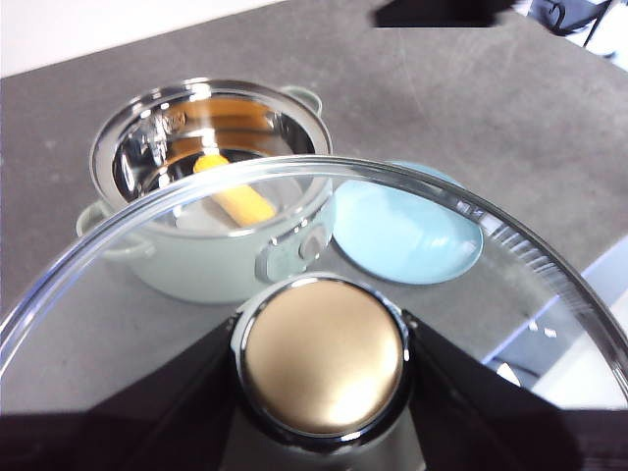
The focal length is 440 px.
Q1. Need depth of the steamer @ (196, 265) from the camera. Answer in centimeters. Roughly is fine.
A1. 41 cm

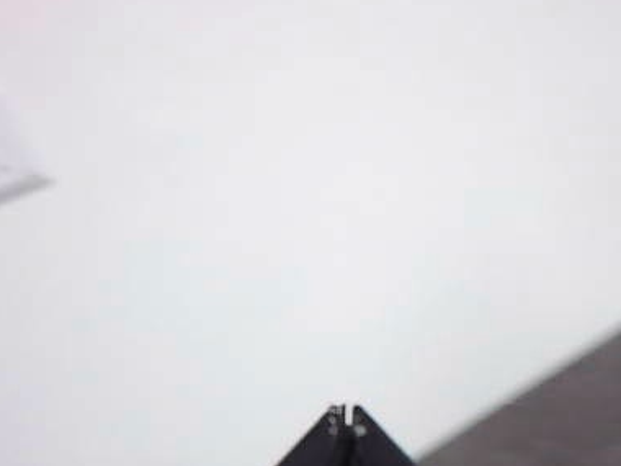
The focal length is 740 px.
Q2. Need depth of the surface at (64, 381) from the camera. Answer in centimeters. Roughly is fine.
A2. 75 cm

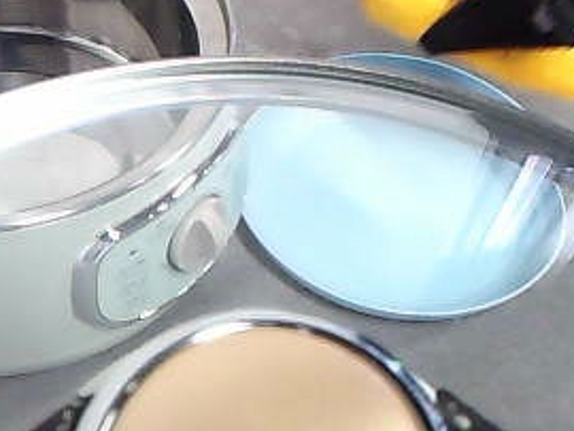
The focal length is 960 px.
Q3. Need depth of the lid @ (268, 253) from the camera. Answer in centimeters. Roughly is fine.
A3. 54 cm

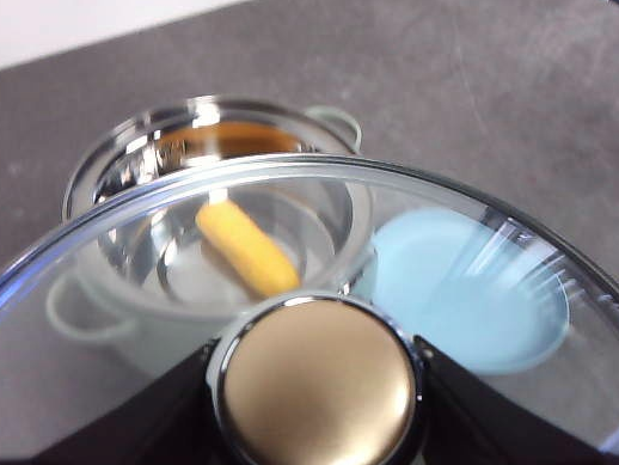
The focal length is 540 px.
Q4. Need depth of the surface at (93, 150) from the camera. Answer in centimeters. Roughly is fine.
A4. 46 cm

